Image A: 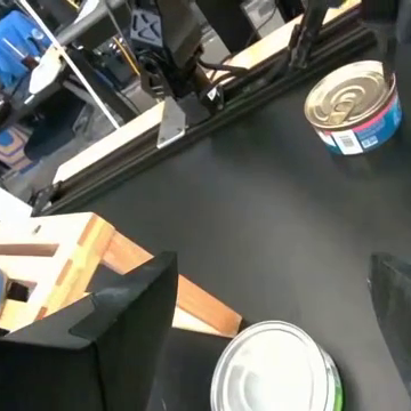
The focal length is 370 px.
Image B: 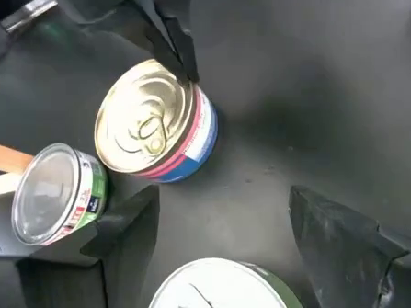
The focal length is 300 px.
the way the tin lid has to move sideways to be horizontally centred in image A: left.
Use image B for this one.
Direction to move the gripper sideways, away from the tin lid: right.
